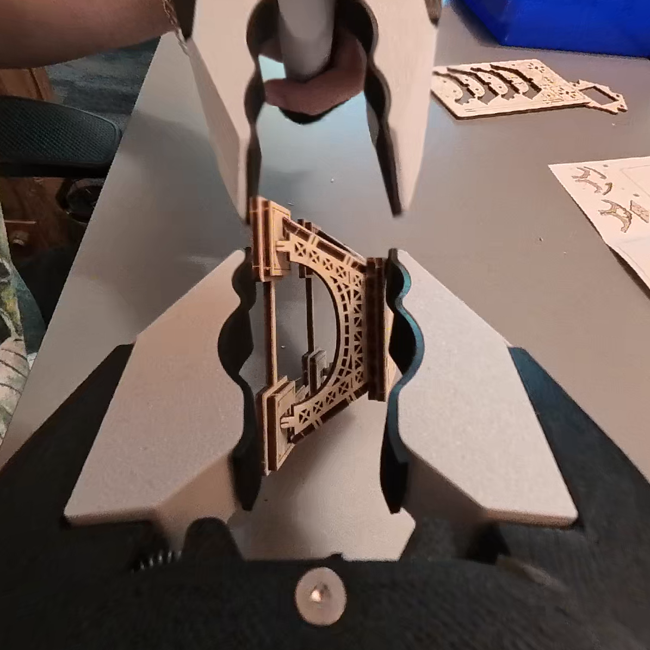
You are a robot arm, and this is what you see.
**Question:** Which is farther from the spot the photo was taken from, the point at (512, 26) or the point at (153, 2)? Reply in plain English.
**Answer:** The point at (512, 26) is further.

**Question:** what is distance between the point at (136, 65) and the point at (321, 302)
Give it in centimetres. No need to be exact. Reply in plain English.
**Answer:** Roughly 201 cm in a straight line.

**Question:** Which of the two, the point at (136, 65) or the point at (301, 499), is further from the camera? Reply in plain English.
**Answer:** My answer is the point at (136, 65).

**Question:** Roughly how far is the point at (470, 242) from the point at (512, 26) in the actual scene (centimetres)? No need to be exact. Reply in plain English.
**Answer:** That's roughly 35 cm.

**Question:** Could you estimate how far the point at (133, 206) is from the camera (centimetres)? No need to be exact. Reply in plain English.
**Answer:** Close to 27 cm.

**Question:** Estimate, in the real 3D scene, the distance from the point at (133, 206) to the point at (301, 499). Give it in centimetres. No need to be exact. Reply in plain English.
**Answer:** Around 20 cm.

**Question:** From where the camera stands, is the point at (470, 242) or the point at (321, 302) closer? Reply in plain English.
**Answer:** The point at (321, 302).

